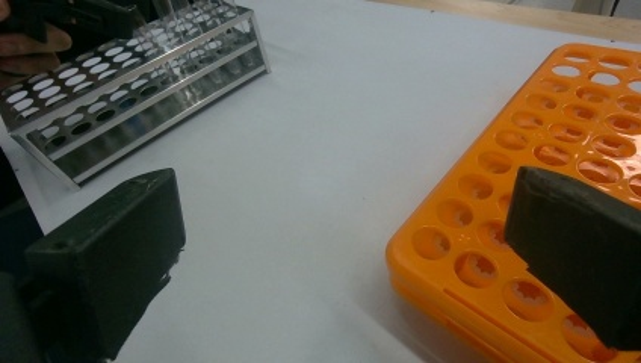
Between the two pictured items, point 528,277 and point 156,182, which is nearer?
point 156,182

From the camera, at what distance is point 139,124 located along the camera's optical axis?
324mm

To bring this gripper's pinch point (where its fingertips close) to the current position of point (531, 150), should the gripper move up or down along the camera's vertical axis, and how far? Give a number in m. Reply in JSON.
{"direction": "up", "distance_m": 0.027}

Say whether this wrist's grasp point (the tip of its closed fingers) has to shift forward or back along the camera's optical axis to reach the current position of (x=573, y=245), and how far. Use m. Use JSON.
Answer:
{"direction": "back", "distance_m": 0.044}

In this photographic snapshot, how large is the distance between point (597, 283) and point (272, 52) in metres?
0.427

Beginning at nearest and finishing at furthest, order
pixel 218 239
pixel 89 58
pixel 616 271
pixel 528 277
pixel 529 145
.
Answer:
pixel 616 271, pixel 528 277, pixel 529 145, pixel 218 239, pixel 89 58

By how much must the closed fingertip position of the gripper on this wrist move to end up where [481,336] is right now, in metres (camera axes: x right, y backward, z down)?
(0.061, -0.027, 0.058)

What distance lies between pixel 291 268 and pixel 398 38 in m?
0.319

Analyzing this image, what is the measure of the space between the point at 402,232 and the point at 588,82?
0.175 meters

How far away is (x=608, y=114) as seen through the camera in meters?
0.196

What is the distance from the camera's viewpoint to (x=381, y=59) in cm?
37.3

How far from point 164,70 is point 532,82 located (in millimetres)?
325

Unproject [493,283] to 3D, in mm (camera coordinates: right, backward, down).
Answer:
(76, -143, 44)

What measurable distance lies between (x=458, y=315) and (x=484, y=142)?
106 millimetres

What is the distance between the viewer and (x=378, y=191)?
0.248 meters

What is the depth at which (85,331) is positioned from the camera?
56 mm

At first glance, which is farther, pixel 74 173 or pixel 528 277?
pixel 74 173

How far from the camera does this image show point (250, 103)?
356 mm

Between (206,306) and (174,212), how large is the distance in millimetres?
151

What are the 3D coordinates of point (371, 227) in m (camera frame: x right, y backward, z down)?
(0.036, -0.227, 0.031)

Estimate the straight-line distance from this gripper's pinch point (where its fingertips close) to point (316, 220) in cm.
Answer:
12.9

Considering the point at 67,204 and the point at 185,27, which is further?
the point at 185,27

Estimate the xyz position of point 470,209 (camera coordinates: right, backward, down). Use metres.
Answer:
(0.079, -0.169, 0.014)

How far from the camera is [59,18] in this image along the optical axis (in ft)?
0.837

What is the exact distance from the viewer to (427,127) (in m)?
0.286

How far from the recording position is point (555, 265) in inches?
2.89

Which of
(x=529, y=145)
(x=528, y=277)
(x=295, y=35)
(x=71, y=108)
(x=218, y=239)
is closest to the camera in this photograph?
(x=528, y=277)
